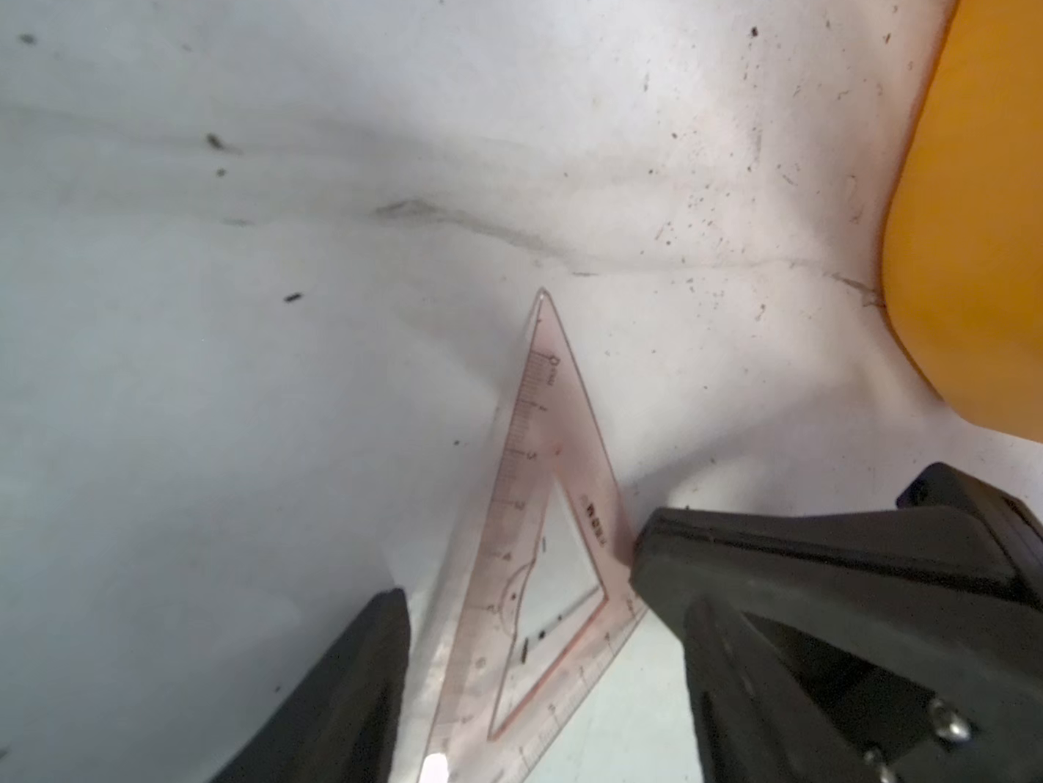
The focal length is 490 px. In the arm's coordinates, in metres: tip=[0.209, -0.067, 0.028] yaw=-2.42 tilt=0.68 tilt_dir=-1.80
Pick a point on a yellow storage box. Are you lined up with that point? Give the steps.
Yellow storage box: pixel (1003, 175)
Spot straight below the gripper: (509, 577)
Gap right in the image ≈ 0.156 m
Gap up in the image ≈ 0.092 m
Image right, in the arm's axes = (cos(yaw), sin(yaw)) = (cos(-2.42), sin(-2.42)) = (-0.751, -0.661)
Image up, in the arm's axes = (-sin(yaw), cos(yaw)) = (0.661, -0.751)
Move = gap right × image right + gap up × image up = 0.156 × (-0.751, -0.661) + 0.092 × (0.661, -0.751) = (-0.056, -0.172) m
Goal = tip + move = (0.209, -0.067) + (-0.056, -0.172) = (0.153, -0.239) m
Length of the move = √((-0.056)² + (-0.172)²) = 0.181 m
Lined up (within 0.02 m)? 0.181 ≥ 0.02, so no
